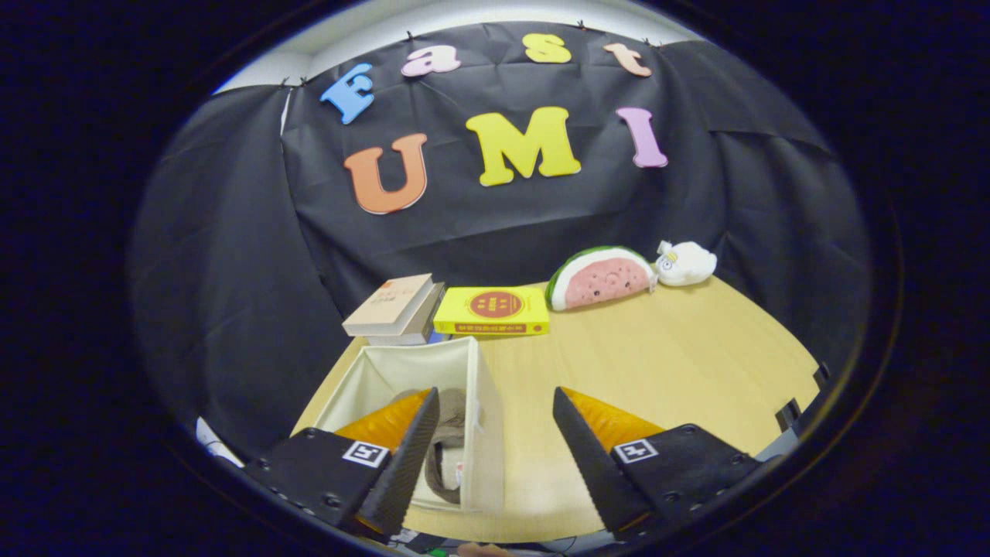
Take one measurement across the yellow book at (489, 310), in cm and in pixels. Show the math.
True size ≈ 26.1 cm
Edges: (437, 310), (547, 310)
Apparent size = 547 - 437 = 110 px
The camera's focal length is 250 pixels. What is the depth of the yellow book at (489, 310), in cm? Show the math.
Distance = focal length * true size / apparent size = 250 * 26.1 / 110 = 59.3 cm
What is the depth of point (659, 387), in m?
0.32
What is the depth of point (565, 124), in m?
0.68
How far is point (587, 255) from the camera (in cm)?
62.0
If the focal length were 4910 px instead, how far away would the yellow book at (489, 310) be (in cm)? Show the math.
Distance = focal length * true size / apparent size = 4910 * 26.1 / 110 = 1165.0 cm
